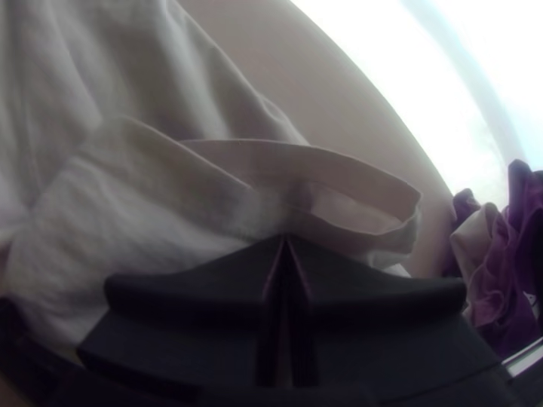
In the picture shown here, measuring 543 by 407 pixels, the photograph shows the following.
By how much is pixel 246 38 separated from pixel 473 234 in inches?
11.67

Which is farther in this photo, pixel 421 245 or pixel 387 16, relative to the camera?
pixel 387 16

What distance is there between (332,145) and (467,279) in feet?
0.660

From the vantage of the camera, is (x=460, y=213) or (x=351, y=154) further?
(x=460, y=213)

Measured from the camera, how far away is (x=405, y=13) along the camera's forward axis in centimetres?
31.4

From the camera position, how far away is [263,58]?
0.630 ft

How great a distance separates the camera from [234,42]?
17.9cm

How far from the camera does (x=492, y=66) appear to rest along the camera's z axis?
11.37 inches

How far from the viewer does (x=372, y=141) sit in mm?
244

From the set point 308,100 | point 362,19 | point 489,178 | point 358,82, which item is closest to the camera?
point 308,100

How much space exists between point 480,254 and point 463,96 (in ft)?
1.081

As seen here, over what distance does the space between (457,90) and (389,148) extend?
0.268 m

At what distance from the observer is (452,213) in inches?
12.53

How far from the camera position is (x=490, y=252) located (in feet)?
0.601

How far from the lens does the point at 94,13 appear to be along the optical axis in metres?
0.104

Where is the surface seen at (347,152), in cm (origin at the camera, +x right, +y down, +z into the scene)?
(6.4, -4.2, 20.8)

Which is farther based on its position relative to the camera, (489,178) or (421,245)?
(489,178)

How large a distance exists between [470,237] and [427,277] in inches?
2.55

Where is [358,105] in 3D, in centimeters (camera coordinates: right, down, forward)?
(9.6, -10.8, 26.1)

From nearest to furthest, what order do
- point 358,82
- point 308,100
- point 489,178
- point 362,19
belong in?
point 308,100 < point 358,82 < point 362,19 < point 489,178

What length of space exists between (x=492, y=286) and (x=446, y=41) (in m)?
0.404

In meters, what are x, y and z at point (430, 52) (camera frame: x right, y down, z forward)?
(0.282, -0.262, 0.338)

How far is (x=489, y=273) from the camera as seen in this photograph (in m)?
0.178
